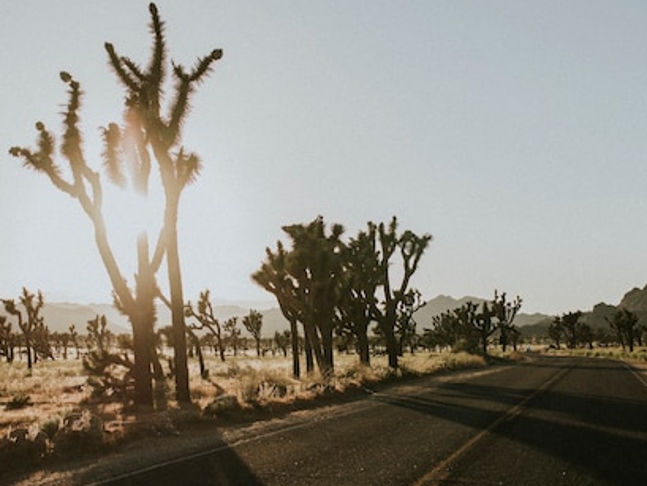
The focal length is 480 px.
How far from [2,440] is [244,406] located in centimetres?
649

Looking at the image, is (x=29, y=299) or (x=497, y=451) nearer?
(x=497, y=451)

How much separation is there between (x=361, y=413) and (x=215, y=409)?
3.84 meters

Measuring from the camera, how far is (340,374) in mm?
23642

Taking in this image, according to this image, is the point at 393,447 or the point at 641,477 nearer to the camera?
the point at 641,477

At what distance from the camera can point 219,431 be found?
35.7ft

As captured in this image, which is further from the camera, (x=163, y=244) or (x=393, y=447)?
(x=163, y=244)

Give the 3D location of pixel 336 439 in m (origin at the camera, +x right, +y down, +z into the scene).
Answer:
(0.20, 3.79, 9.43)

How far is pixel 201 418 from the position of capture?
12074 mm

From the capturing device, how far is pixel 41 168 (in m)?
14.0

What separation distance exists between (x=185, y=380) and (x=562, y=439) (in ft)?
36.1

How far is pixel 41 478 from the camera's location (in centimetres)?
693

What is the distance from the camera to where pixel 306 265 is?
81.8ft

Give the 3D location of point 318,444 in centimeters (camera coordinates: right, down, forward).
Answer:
(-12, 371, 900)

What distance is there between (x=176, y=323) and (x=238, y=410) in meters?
4.11

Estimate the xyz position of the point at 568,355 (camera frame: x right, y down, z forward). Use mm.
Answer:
(29560, 13698, 62105)

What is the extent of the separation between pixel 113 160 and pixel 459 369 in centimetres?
2630

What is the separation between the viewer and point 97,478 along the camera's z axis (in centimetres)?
675

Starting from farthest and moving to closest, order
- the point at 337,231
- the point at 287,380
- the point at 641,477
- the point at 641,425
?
the point at 337,231 > the point at 287,380 > the point at 641,425 > the point at 641,477

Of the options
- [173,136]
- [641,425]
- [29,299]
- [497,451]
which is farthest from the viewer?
[29,299]

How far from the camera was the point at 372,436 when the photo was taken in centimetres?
973

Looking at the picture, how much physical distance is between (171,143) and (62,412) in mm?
9841

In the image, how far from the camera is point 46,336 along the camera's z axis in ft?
213
